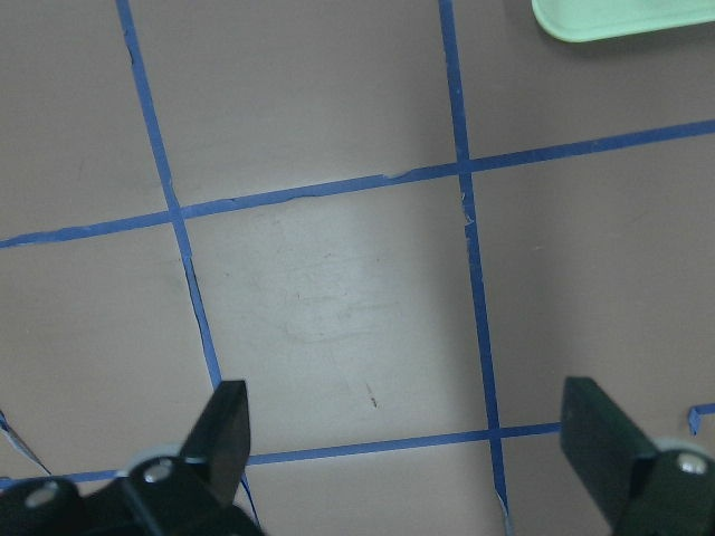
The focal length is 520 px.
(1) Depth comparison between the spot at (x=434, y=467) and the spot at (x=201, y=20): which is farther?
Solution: The spot at (x=434, y=467).
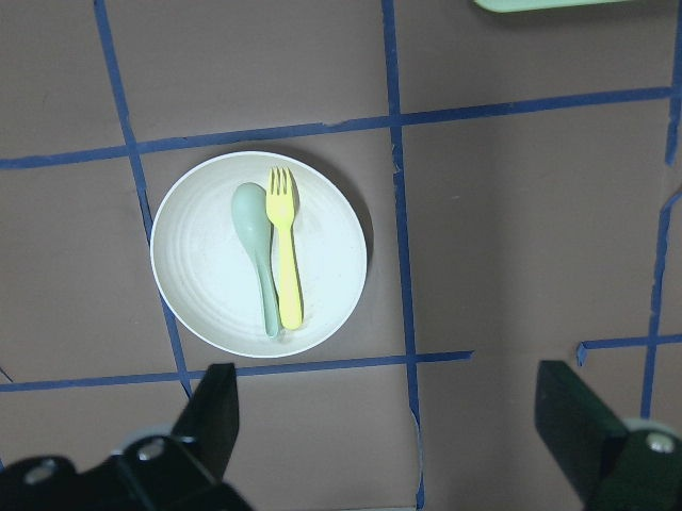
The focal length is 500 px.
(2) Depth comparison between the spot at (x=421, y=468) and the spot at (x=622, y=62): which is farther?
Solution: The spot at (x=421, y=468).
